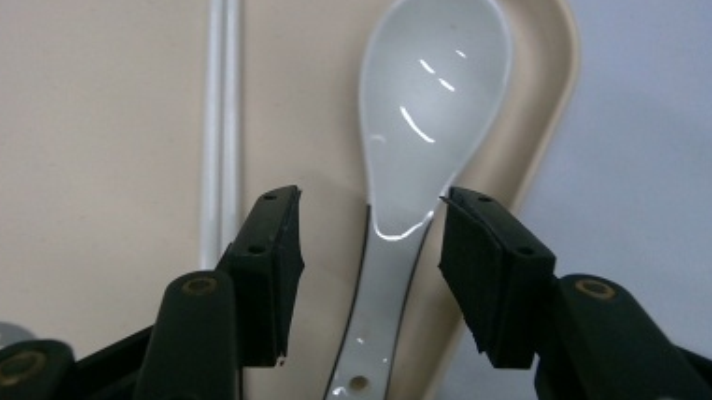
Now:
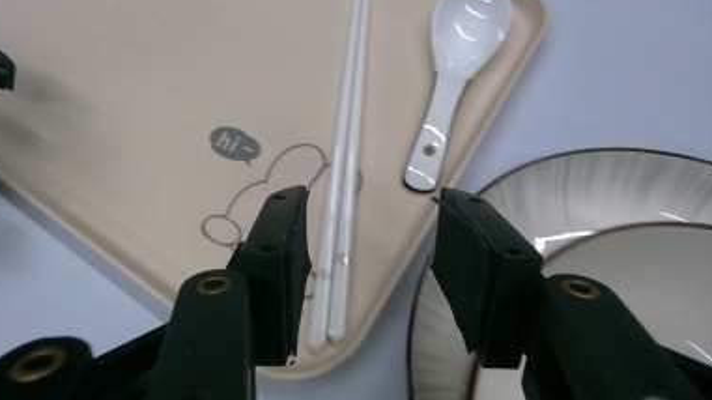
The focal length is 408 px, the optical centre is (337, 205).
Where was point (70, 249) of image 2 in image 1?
out of view
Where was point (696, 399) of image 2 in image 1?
on the gripper
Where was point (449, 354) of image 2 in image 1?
out of view
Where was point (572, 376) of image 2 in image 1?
on the gripper
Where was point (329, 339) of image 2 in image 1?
out of view
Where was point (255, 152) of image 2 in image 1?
hidden
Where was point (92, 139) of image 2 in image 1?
out of view
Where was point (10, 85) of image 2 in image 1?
moved
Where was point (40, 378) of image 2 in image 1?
on the gripper
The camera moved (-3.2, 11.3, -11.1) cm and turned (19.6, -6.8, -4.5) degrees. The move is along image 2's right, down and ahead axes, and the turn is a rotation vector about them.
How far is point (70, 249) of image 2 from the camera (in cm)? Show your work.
Same point in image 1: out of view, so can't triangulate
Depth ≈ 20.5 cm
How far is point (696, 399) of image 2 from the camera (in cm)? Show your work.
Same point in image 1: it moves with the camera, so can't triangulate
Depth ≈ 4.9 cm
